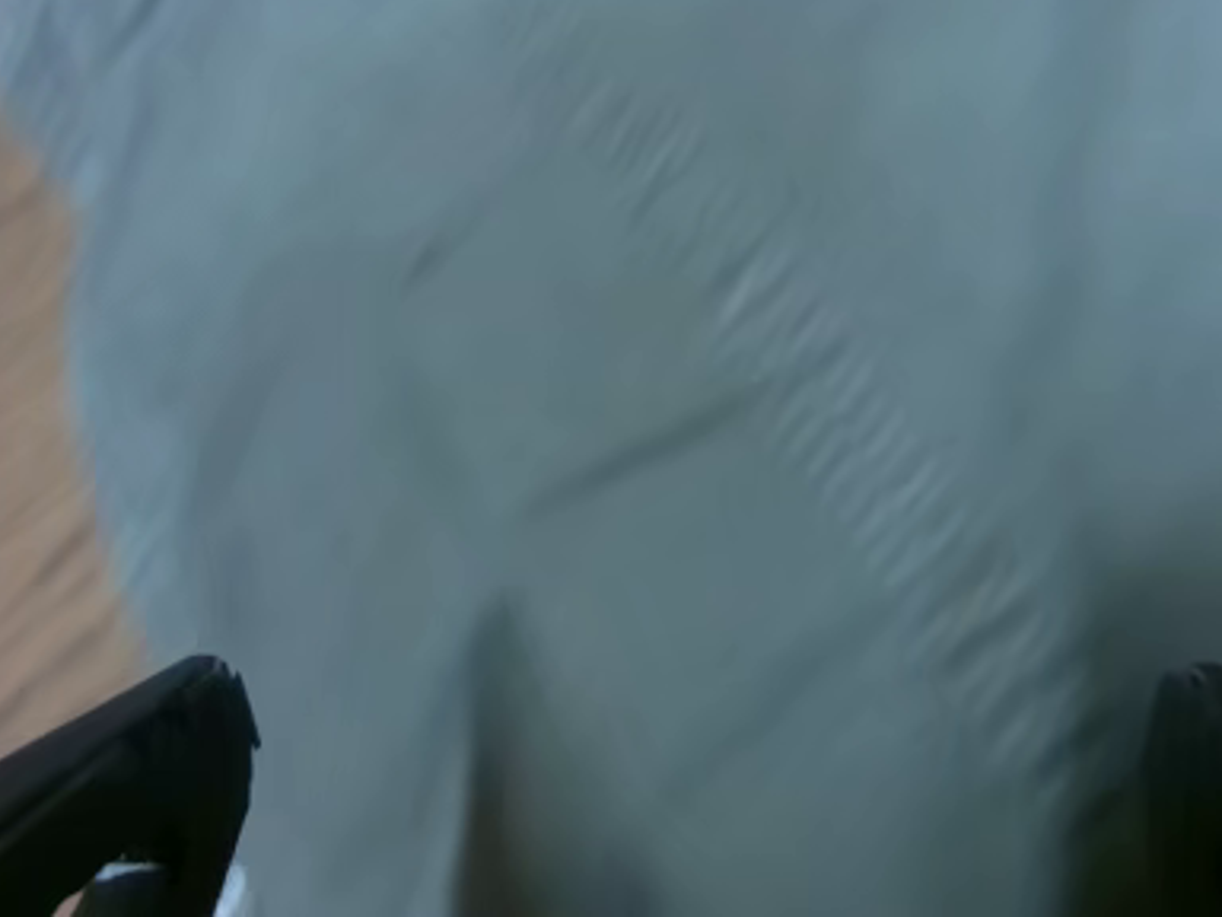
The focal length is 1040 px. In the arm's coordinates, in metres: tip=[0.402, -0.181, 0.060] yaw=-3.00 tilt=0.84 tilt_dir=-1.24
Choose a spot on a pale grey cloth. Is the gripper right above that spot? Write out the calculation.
Pale grey cloth: at (520, 55)
Spot straight below the gripper: (791, 740)
Error right in the picture ~ -0.038 m
Error up in the picture ~ 0.104 m
Picture right, in the arm's axes = (cos(yaw), sin(yaw)) = (cos(-3.00), sin(-3.00)) = (-0.990, -0.141)
Picture up, in the arm's axes = (-sin(yaw), cos(yaw)) = (0.141, -0.990)
Move = error right * picture right + error up * picture up = -0.038 * (-0.990, -0.141) + 0.104 * (0.141, -0.990) = (0.052, -0.098) m
New position = tip + move = (0.402, -0.181) + (0.052, -0.098) = (0.454, -0.279) m
Distance to move = sqrt(0.052**2 + (-0.098)**2) = 0.111 m
Lined up (within 0.02 m)? 0.111 >= 0.02, so no
